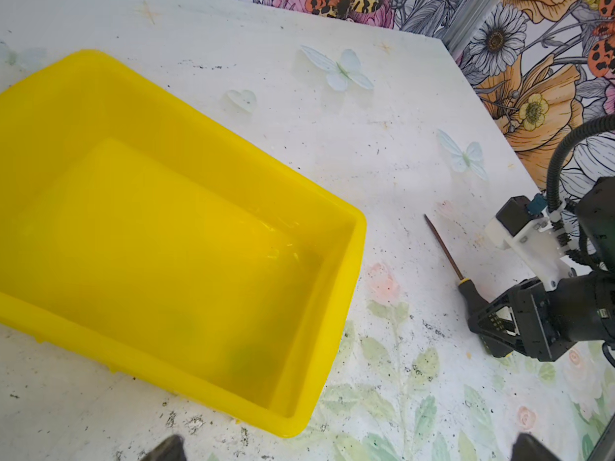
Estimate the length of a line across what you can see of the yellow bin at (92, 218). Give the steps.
True size ≈ 18.4 cm
Edges: (76, 351), (176, 98)
Apparent size = sqrt((176 - 76)^2 + (351 - 98)^2) = 272 px
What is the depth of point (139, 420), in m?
0.226
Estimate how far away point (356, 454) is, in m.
0.279
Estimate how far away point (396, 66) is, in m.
0.588
